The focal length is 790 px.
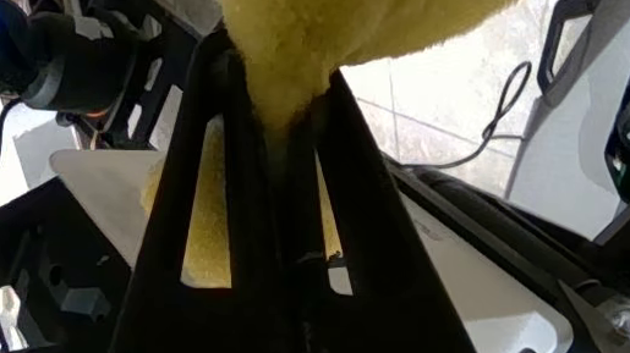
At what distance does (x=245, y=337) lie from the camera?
7.8 cm

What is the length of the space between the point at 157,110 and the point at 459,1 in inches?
22.88

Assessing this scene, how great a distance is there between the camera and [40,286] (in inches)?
12.53

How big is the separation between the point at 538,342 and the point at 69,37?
16.07 inches

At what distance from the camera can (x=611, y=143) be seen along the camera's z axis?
44.12 inches

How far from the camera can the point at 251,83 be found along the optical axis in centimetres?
10.3

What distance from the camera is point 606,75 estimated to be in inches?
42.56

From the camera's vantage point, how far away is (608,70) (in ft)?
3.53

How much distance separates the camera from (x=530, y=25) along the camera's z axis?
1.32 metres

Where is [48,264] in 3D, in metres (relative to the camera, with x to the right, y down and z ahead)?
(-0.107, 0.036, 0.312)

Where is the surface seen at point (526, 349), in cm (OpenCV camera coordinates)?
(10.9, 9.0, 45.3)

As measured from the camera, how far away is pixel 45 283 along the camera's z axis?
1.017 ft

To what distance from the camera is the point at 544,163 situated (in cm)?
121.3

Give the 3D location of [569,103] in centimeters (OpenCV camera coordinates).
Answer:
(34.1, -10.5, 113.9)

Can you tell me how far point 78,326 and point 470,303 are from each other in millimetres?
206
